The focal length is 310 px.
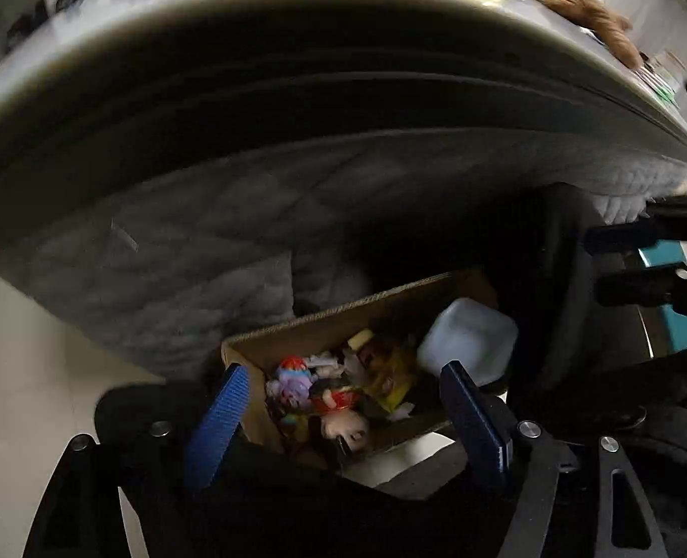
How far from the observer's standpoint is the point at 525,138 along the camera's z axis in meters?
0.18

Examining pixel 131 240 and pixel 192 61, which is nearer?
pixel 192 61

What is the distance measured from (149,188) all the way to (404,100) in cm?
12.8

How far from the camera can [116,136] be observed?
0.282ft

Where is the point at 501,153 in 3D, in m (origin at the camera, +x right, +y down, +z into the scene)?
(0.119, -0.096, 0.198)

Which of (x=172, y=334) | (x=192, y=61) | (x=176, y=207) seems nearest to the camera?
(x=192, y=61)

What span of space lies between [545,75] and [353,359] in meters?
0.54

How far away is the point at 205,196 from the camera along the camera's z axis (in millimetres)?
145

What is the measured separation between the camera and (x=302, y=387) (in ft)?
1.81

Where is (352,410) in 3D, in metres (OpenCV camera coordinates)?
(0.017, 0.250, 0.552)

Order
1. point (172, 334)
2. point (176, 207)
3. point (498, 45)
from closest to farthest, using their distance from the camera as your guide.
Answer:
point (498, 45) < point (176, 207) < point (172, 334)

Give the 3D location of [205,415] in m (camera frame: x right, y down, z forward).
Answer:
(-0.042, 0.041, 0.080)

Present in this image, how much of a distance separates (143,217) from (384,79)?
13.6cm

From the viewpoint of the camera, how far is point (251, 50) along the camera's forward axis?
0.08 meters

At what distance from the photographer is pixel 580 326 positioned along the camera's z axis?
212 millimetres

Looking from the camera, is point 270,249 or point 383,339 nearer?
point 270,249

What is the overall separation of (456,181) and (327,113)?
0.447 feet

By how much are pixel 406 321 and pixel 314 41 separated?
1.799 feet

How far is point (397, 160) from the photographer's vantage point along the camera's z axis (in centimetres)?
17.5

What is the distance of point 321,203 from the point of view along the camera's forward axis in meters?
0.20

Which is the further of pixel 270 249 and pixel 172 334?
pixel 172 334

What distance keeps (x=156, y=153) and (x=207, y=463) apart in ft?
0.39

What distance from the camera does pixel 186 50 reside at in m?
0.07
